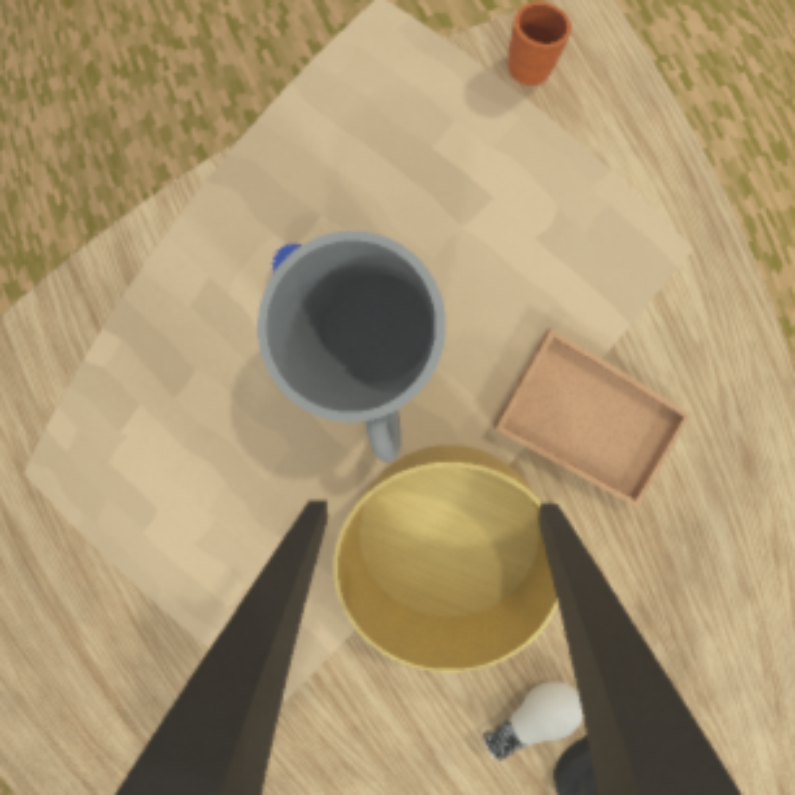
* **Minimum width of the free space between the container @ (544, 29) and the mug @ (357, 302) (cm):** 14 cm
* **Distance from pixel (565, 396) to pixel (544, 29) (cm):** 23 cm
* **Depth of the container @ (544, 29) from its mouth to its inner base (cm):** 6 cm
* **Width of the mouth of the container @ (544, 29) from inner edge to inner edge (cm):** 3 cm
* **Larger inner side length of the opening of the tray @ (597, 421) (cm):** 10 cm
